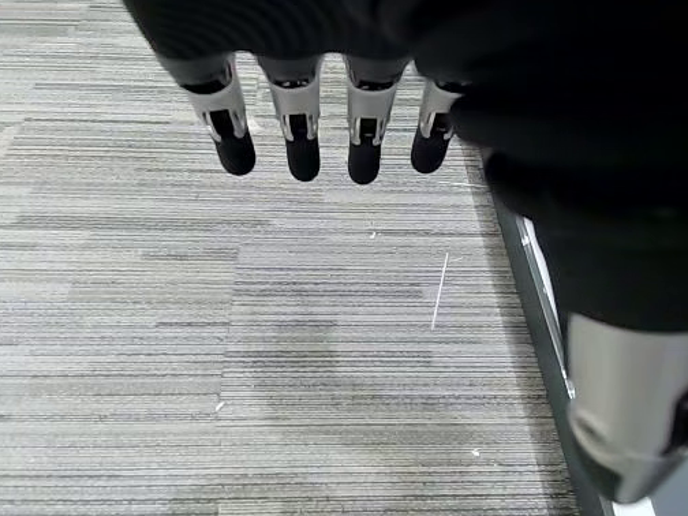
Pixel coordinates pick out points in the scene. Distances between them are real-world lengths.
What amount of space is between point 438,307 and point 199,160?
504 mm

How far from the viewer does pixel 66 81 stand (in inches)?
35.71

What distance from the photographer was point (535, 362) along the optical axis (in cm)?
60.7

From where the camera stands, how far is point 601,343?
6.0cm

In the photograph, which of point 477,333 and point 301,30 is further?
point 477,333

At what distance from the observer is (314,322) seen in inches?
24.83

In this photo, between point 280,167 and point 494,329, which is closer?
point 494,329

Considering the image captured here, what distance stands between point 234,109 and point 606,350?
132mm

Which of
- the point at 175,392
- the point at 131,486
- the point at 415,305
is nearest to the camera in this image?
the point at 131,486

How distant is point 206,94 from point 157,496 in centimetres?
53.0

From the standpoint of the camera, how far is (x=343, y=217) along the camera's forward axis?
736 millimetres

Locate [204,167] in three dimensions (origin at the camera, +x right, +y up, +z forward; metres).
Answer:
(-0.252, 0.164, 0.792)

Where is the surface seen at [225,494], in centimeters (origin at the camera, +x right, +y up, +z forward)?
(-14.0, -28.2, 51.0)

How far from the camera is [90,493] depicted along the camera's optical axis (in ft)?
1.667

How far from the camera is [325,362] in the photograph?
0.599 metres

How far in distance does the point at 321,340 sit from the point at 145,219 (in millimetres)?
363

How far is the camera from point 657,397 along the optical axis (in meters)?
0.059

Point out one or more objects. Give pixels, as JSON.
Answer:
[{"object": "grey carpet", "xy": [190, 329]}]
